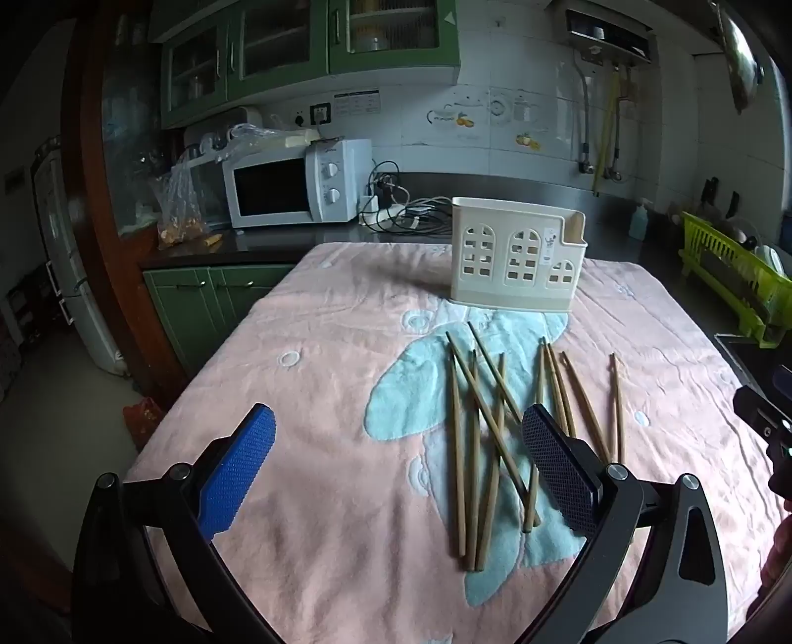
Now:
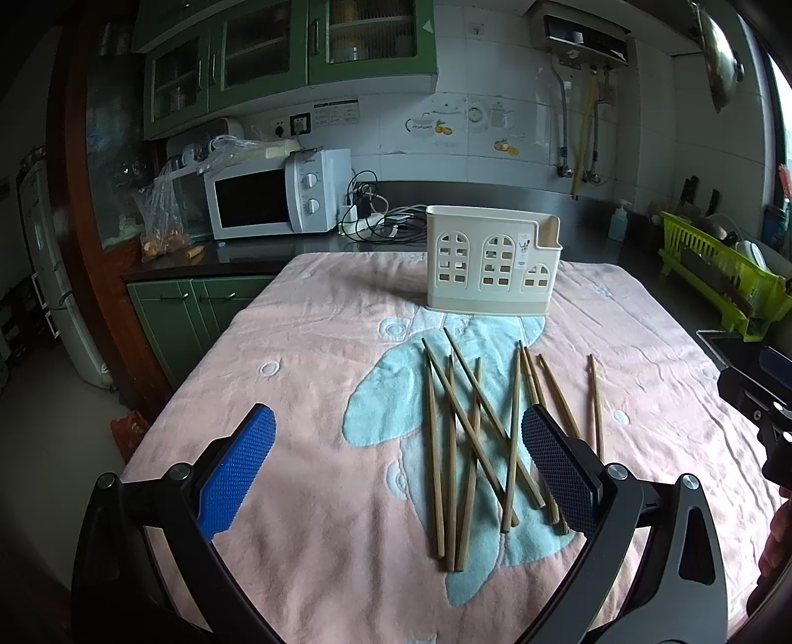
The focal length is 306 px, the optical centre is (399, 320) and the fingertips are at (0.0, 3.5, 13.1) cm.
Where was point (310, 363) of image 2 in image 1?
[331, 354]
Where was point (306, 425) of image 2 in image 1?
[328, 418]
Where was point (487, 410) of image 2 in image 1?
[511, 407]
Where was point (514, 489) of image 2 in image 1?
[536, 488]
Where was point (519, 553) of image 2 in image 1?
[539, 553]
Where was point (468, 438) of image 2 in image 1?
[492, 435]
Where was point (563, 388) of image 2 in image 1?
[585, 386]
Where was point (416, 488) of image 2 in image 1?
[439, 485]
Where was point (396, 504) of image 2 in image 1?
[418, 501]
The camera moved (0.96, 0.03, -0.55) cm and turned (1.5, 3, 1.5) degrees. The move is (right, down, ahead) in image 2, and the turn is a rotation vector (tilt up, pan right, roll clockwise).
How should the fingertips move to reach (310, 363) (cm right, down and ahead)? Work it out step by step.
Same point in image 1: (331, 354)
Lens distortion: small
Corrected for the turn = (331, 354) rotated by (-1.5, -3, -1.5) degrees = (315, 365)
Shift in x = 315 − 310 = 5 px, too small to triangulate
Estimated depth ≈ 34.7 cm
Right of the camera ≈ -10.5 cm
Down from the camera ≈ 5.1 cm
From the fingertips = (right, down, depth) − fingertips = (-10.5, 5.1, 34.7) − (0.0, 3.5, 13.1) = (-10.5, 1.6, 21.6) cm
Would closing now pinch that exact spot? no
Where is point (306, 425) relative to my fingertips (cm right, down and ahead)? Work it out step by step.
Same point in image 1: (328, 418)
Lens distortion: small
Corrected for the turn = (328, 418) rotated by (-1.5, -3, -1.5) degrees = (313, 430)
Shift in x = 313 − 306 = 7 px, too small to triangulate
Estimated depth ≈ 26.9 cm
Right of the camera ≈ -8.8 cm
Down from the camera ≈ 10.0 cm
From the fingertips = (right, down, depth) − fingertips = (-8.8, 10.0, 26.9) − (0.0, 3.5, 13.1) = (-8.8, 6.5, 13.8) cm
Would closing now pinch that exact spot? no
